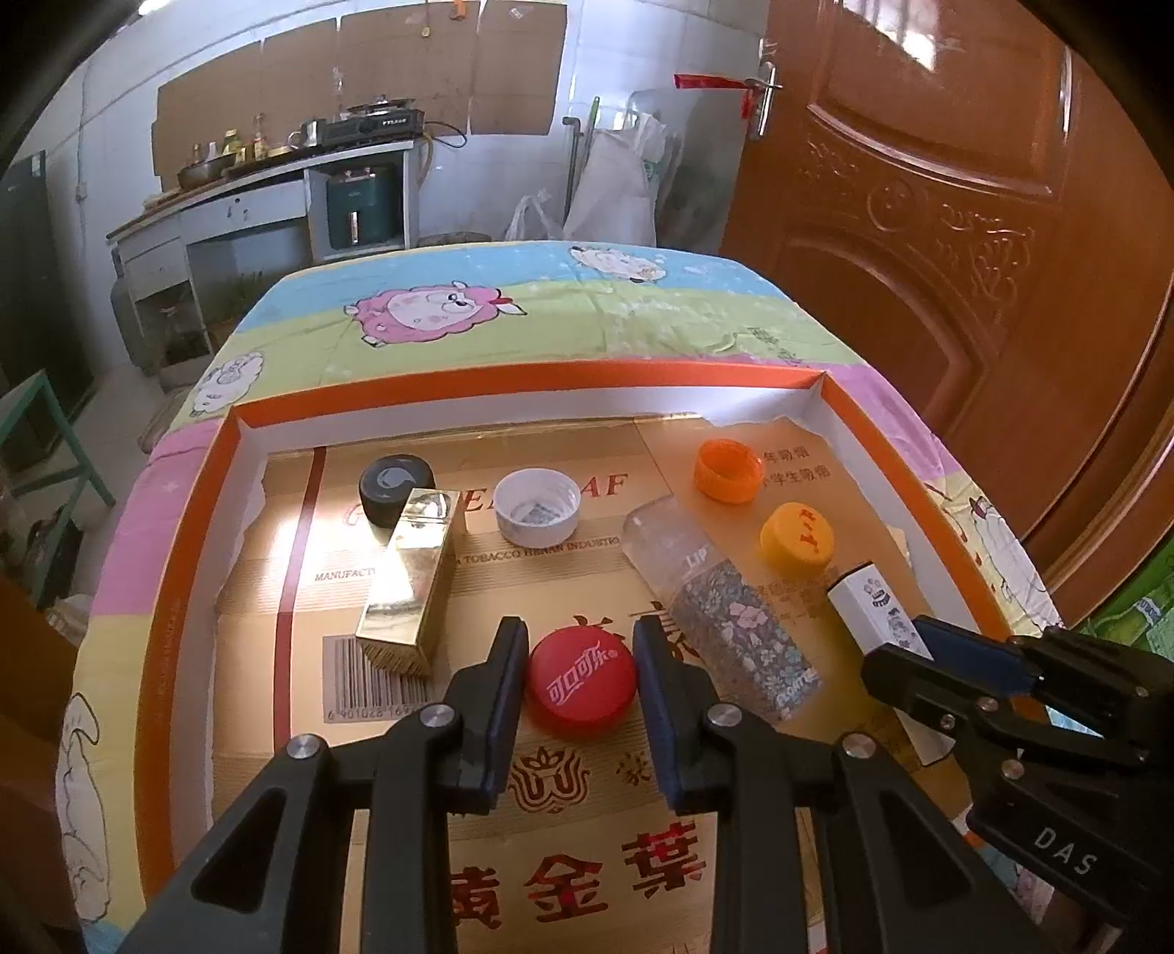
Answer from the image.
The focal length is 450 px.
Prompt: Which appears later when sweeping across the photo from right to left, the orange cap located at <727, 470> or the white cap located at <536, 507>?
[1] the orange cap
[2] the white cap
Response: 2

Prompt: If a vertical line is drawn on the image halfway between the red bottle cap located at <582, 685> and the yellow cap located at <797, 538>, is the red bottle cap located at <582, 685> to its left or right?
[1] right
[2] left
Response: 2

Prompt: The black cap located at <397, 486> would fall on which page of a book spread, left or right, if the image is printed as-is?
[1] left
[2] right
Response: 1

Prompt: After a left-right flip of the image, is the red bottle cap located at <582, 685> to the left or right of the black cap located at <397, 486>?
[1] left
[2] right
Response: 1

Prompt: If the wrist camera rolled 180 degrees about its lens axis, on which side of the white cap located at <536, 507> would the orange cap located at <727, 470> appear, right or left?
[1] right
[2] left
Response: 2

